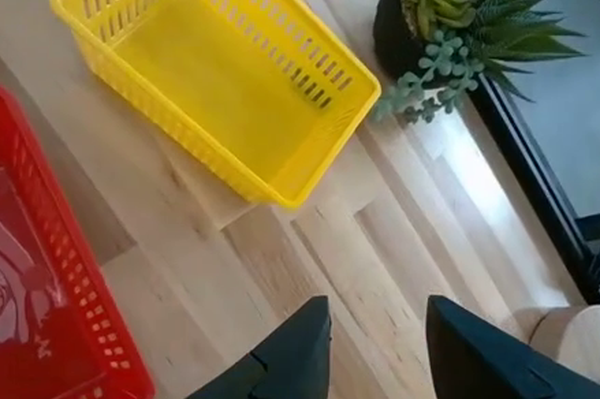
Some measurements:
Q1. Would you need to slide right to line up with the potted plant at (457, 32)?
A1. yes

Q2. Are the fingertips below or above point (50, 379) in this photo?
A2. The fingertips appear above point (50, 379) in the photo.

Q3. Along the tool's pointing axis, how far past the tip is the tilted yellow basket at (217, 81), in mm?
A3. Still 221 millimeters.

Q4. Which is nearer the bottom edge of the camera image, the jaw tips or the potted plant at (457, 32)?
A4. The jaw tips are closer to the bottom edge than the potted plant at (457, 32).

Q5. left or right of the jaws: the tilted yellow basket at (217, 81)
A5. Left, judging by the image.

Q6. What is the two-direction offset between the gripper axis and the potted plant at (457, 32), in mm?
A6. It's 76 millimeters right and 84 millimeters up.

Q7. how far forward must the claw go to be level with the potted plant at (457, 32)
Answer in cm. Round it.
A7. Estimated 26 centimeters.

